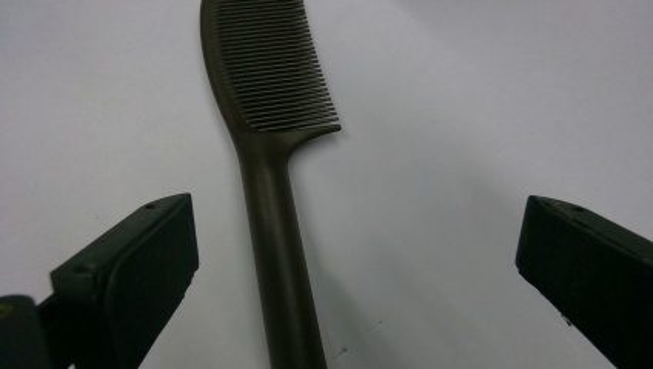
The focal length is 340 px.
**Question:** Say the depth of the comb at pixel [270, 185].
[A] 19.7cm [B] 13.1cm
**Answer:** [B]

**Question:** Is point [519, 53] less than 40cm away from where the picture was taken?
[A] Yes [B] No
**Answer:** [A]

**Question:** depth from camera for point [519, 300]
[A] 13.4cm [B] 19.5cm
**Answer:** [A]

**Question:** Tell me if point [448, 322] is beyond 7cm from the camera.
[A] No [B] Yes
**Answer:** [B]

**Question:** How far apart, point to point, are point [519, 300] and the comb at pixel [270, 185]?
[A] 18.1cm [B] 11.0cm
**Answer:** [B]

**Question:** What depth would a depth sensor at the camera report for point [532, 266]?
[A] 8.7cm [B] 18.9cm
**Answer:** [A]

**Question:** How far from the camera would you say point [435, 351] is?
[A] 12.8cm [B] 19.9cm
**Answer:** [A]

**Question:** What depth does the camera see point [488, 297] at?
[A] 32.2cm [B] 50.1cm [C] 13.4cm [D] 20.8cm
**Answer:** [C]

